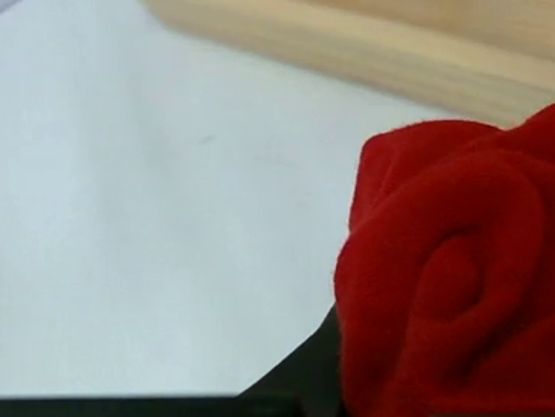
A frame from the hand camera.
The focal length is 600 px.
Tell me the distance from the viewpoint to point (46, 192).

44.5 centimetres

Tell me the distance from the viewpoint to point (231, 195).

37.2 centimetres

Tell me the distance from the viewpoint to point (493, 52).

27.1 centimetres

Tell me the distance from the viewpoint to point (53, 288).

40.8 centimetres

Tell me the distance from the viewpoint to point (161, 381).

34.5 centimetres

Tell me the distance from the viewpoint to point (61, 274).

40.9 centimetres

